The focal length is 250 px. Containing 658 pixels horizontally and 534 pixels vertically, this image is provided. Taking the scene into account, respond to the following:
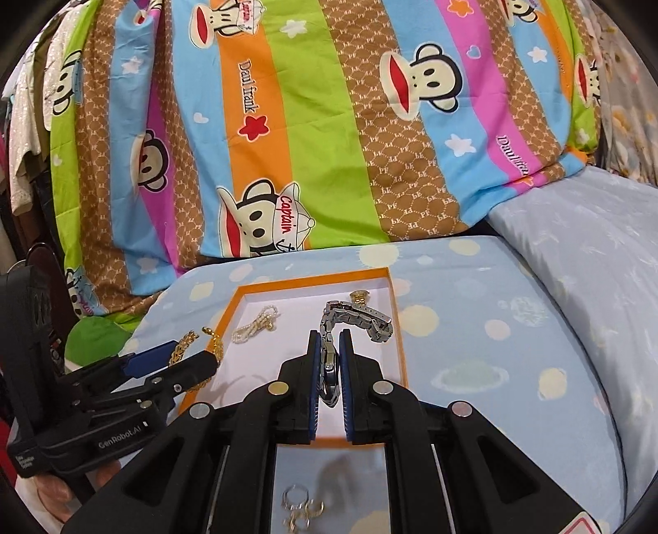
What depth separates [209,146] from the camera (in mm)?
462

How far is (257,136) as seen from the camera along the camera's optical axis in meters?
0.470

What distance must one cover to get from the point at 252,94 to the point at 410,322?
0.563 metres

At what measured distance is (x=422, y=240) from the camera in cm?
39.8

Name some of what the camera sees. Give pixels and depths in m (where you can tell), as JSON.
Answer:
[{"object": "pale pillow", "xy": [596, 255]}, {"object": "tray", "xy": [400, 329]}, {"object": "silver watch", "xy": [353, 314], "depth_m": 0.142}]

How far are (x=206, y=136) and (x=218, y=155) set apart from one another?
63 mm

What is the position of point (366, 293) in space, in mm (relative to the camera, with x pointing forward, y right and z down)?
(306, 43, 21)

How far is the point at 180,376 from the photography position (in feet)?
0.410

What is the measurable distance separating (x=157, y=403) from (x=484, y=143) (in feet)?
2.033

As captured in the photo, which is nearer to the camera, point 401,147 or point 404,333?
point 404,333

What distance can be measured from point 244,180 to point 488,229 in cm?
48.3

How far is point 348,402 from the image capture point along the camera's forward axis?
75 millimetres

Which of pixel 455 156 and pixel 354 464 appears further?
pixel 455 156

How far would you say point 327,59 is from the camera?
413mm

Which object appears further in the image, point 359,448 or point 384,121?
point 384,121

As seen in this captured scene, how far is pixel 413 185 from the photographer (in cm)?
44.4

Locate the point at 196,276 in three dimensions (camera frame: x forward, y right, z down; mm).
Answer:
(468, -273, 0)

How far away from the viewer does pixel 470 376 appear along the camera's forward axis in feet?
0.635
